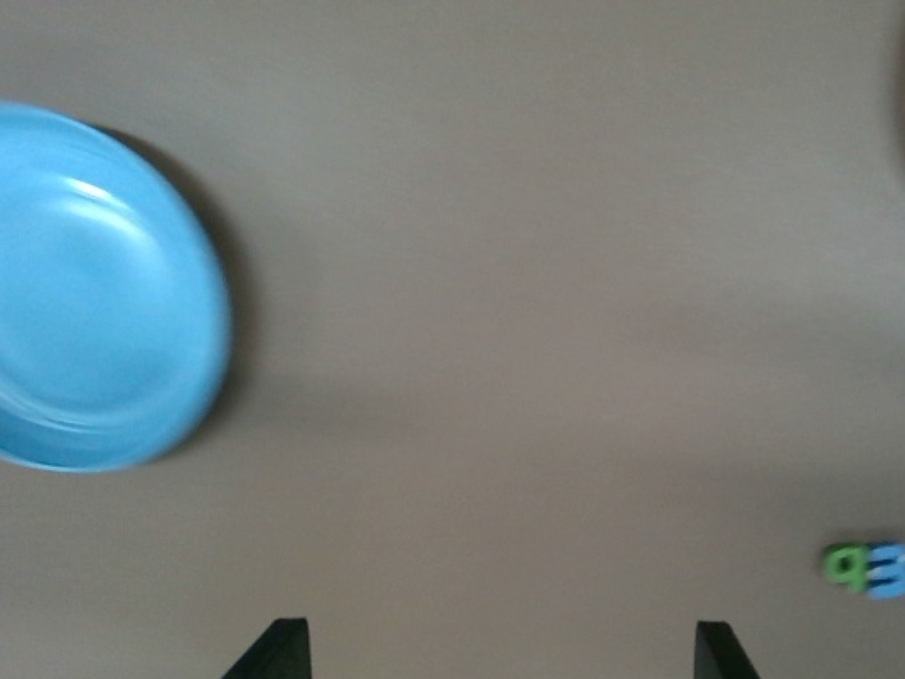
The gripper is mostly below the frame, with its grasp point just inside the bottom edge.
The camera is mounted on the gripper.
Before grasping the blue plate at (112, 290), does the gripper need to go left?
yes
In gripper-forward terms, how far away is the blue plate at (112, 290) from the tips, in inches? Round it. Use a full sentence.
Only counting the approach direction, the blue plate at (112, 290) is forward of the fingertip plane by 9 in.
